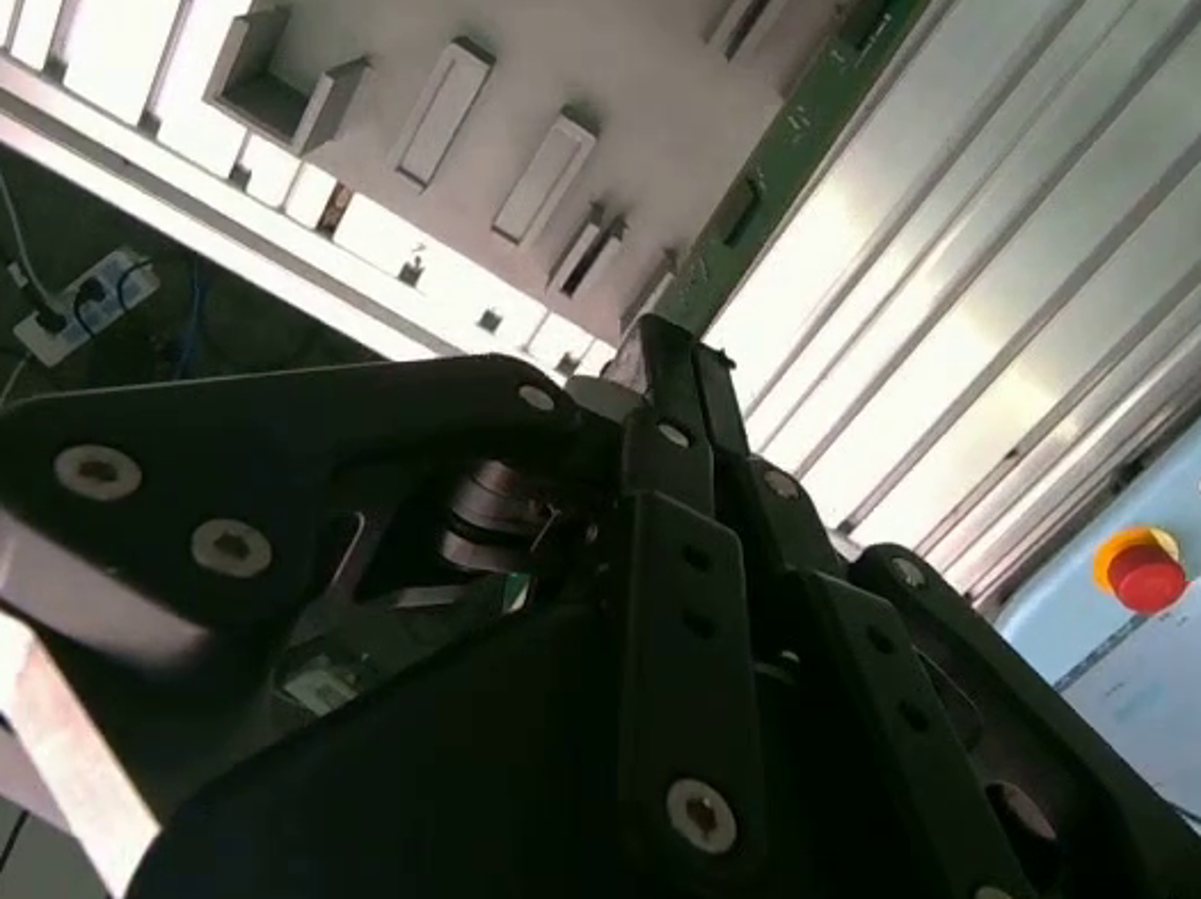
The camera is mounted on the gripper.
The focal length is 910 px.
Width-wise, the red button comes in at 3.0 centimetres.
